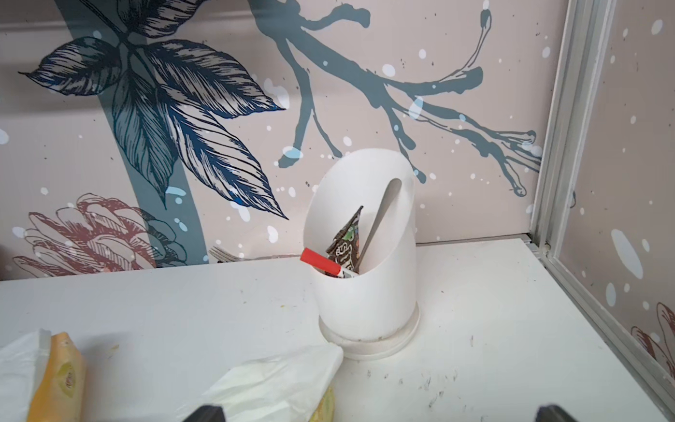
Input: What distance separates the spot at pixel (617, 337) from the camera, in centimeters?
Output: ~37.4cm
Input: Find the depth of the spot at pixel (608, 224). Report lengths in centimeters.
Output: ~41.0cm
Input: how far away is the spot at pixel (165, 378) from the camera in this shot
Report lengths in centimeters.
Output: ~35.1cm
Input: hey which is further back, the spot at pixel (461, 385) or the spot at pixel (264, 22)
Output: The spot at pixel (264, 22)
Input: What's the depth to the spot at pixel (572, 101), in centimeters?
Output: ~44.7cm
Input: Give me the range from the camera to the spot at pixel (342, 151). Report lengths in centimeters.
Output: ~54.7cm
